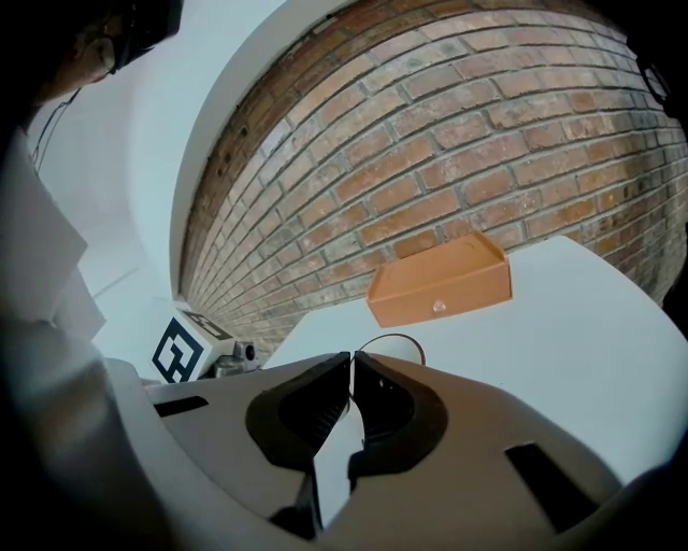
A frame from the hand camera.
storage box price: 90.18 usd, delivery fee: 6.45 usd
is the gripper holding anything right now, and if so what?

it doesn't look like the gripper is holding anything.

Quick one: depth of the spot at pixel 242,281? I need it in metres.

around 0.702 m

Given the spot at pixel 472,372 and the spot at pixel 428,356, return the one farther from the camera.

the spot at pixel 428,356

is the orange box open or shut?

the orange box looks shut.

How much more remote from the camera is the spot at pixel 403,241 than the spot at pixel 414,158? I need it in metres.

around 0.091 m

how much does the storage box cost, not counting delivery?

the storage box costs 90.18 usd.

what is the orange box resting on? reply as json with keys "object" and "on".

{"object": "orange box", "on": "white table"}

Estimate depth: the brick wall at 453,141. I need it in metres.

around 0.225 m

